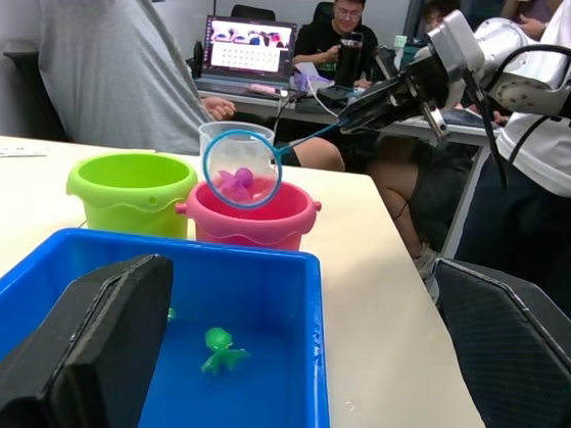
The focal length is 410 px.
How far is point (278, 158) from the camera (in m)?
0.367
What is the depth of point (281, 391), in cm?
26.8
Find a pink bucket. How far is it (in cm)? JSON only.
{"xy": [277, 225], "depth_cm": 32.3}
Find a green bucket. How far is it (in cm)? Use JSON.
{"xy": [129, 191], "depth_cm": 34.4}
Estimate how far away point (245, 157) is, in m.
0.373
